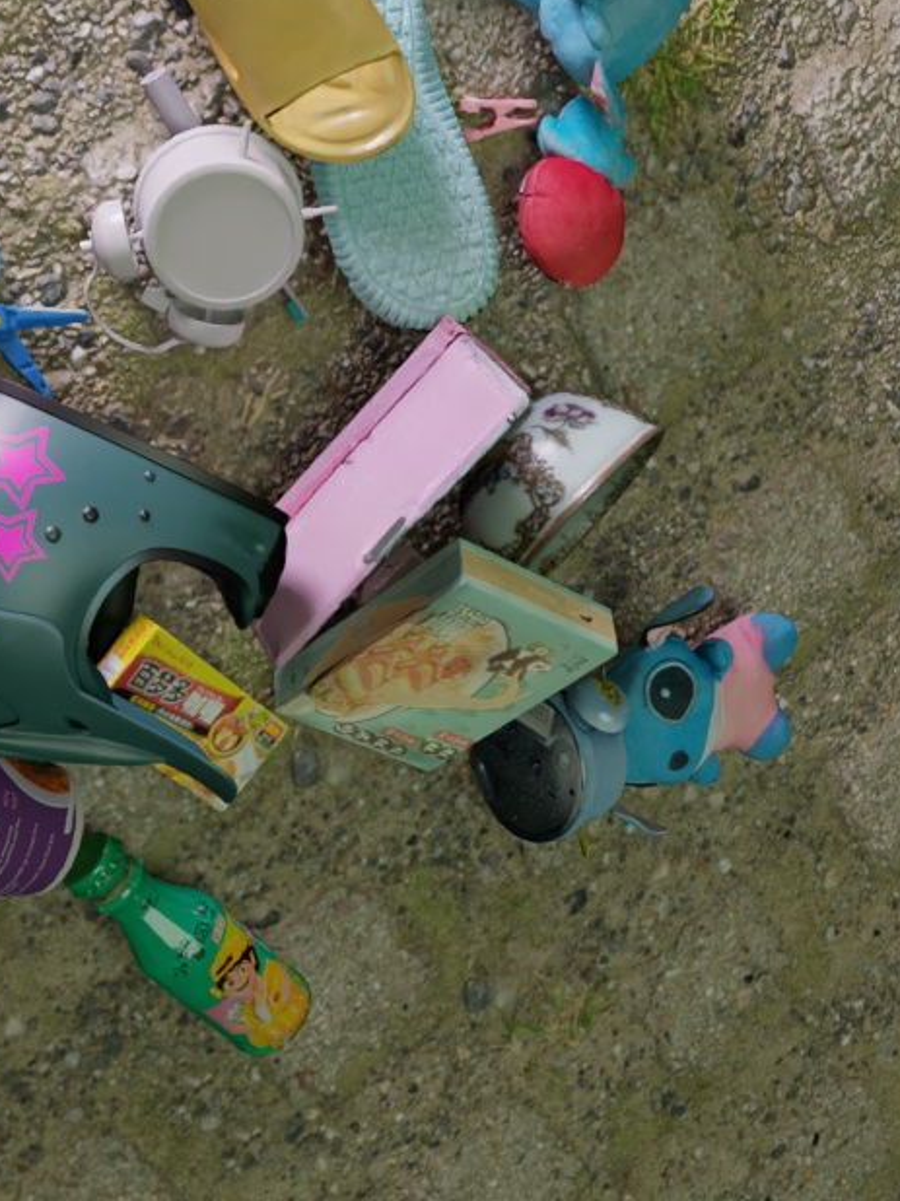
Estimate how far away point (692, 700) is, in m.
1.312
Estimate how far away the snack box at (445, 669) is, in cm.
120.7
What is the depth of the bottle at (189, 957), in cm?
121.5
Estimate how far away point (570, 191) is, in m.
1.195
